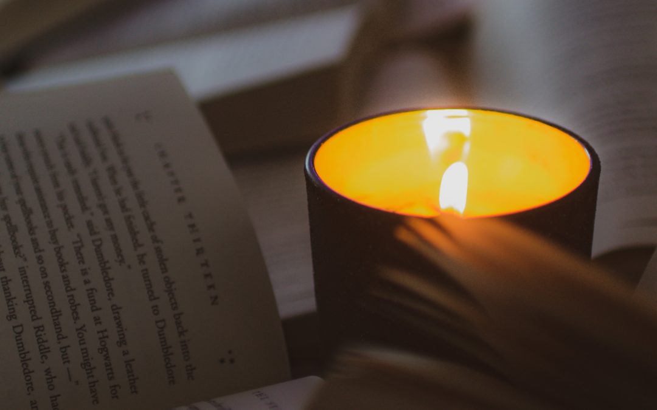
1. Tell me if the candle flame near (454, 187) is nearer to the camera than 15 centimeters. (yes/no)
no
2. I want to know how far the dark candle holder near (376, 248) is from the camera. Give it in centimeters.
approximately 27.4 centimeters
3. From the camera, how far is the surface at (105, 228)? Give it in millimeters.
approximately 340 millimeters
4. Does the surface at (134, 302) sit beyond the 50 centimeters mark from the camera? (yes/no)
no
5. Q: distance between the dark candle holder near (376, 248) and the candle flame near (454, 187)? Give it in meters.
approximately 0.054 meters
